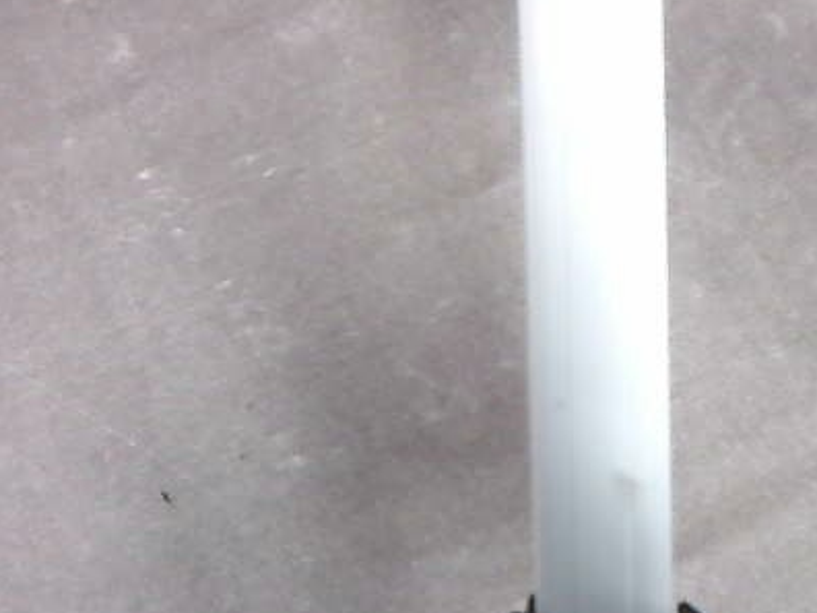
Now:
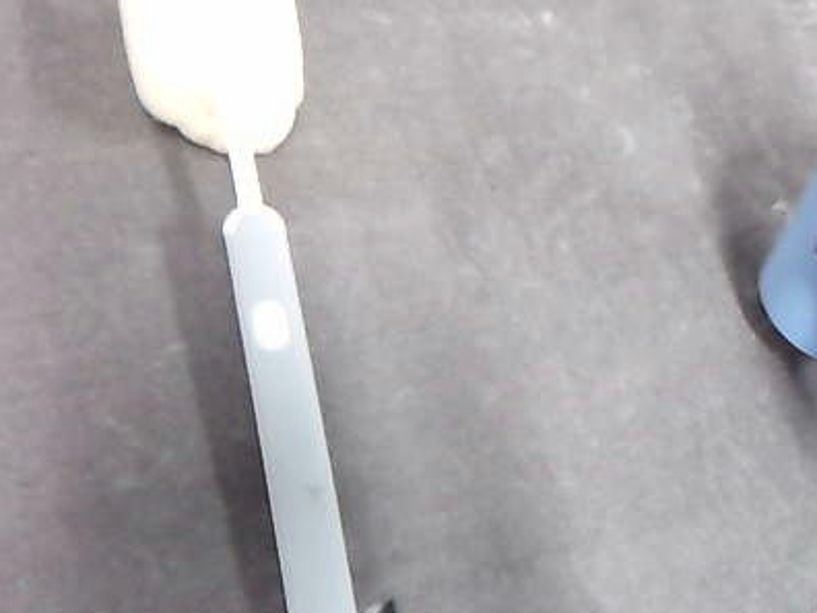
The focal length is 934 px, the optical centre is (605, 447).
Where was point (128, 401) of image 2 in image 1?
[418, 353]
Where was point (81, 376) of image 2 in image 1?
[380, 341]
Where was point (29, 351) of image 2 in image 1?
[339, 329]
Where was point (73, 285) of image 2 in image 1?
[356, 270]
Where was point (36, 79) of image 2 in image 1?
[285, 107]
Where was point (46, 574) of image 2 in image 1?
[394, 494]
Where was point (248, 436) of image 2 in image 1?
[511, 364]
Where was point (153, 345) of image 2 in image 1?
[425, 305]
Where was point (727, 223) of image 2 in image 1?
out of view
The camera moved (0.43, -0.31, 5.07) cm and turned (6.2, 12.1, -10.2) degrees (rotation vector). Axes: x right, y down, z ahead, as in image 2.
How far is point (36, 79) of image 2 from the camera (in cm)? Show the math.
Same point in image 1: (285, 107)
Lens distortion: small
With the camera's turn undone = (285, 107) rotated by (-6.2, -12.1, 10.2) degrees = (125, 120)
Parallax in x = 125 - 36 = 89 px
Pixels from centre = 125 - 605 = -480 px
Depth = (focal length · move right - pixels from centre · move ahead) / parallax = (934 · 0.43 - (-480) · 5.07) / 89 = (401.62 - (-2433.6)) / 89 = 2835.22 / 89 = 31.9 cm
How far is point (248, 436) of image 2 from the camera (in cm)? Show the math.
Same point in image 1: (511, 364)
Lens distortion: small
With the camera's turn undone = (511, 364) rotated by (-6.2, -12.1, 10.2) degrees = (314, 430)
Parallax in x = 314 - 248 = 66 px
Pixels from centre = 314 - 605 = -291 px
Depth = (focal length · move right - pixels from centre · move ahead) / parallax = (934 · 0.43 - (-291) · 5.07) / 66 = (401.62 - (-1475.37)) / 66 = 1876.99 / 66 = 28.4 cm
